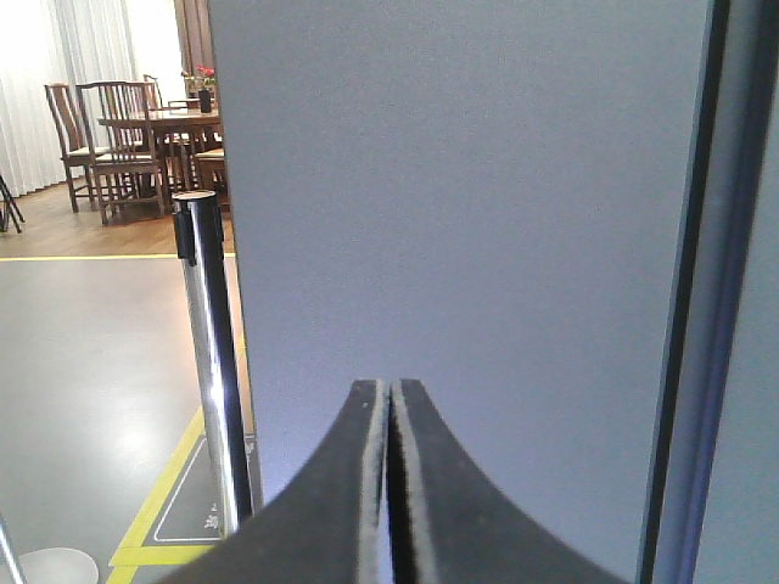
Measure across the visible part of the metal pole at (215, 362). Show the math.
Physical size: about 5.7 cm
Endpoints: (198, 364), (235, 360)
Apparent size = sqrt((235 - 198)^2 + (364 - 360)^2) = 37 px
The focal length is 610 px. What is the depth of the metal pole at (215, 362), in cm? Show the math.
Depth = focal length * physical size / apparent size = 610 * 5.7 / 37 = 94.0 cm
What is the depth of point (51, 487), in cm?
173.6
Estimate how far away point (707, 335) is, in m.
0.537
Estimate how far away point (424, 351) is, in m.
0.558
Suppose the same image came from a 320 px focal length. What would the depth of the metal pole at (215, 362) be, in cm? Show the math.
Depth = focal length * physical size / apparent size = 320 * 5.7 / 37 = 49.3 cm
